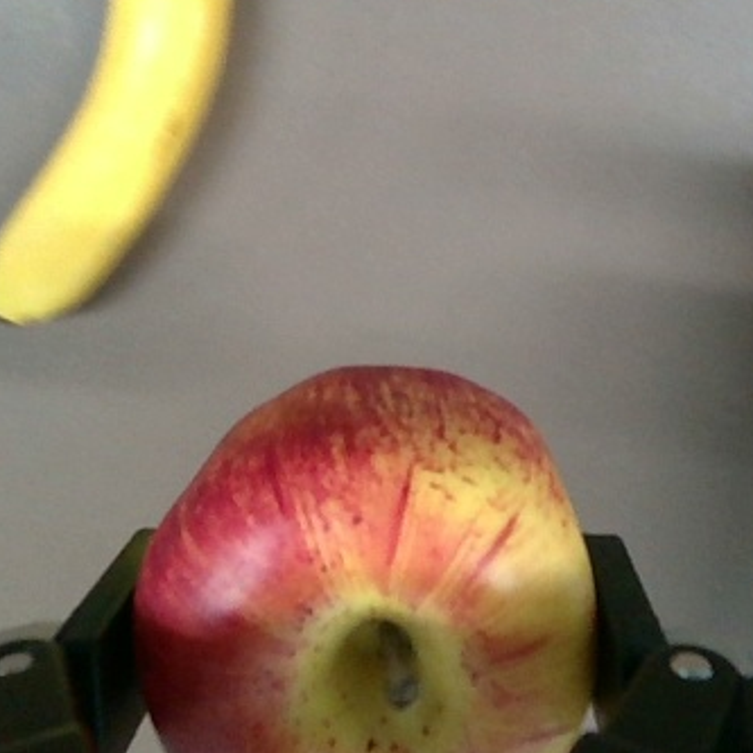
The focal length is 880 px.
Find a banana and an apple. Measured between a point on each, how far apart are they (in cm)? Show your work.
Banana: at (100, 186), depth ≈ 29.7 cm
Apple: at (367, 595), depth ≈ 12.0 cm
Gap across the image ≈ 12.6 cm
Depth gap = 29.7 - 12.0 = 17.7 cm
Total distance = √(gap across the image² + depth gap²) = √(12.6² + 17.7²) = 21.7 cm
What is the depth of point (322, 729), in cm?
12.2
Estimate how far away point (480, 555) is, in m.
0.121
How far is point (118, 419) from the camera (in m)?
0.358
